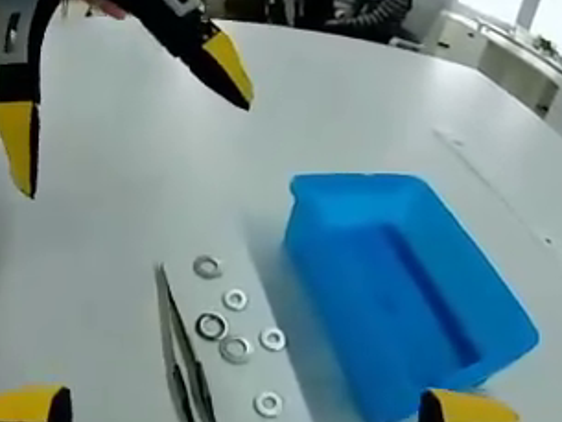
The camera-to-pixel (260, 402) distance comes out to 18.7 cm.
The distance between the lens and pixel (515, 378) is 23.3 cm.
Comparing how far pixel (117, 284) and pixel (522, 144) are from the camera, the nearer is pixel (117, 284).
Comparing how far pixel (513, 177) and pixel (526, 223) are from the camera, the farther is pixel (513, 177).
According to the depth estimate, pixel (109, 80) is 43.0 cm from the camera.
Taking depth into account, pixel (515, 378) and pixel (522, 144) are 55.6 cm apart.
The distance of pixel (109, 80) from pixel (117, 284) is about 31.6 cm.
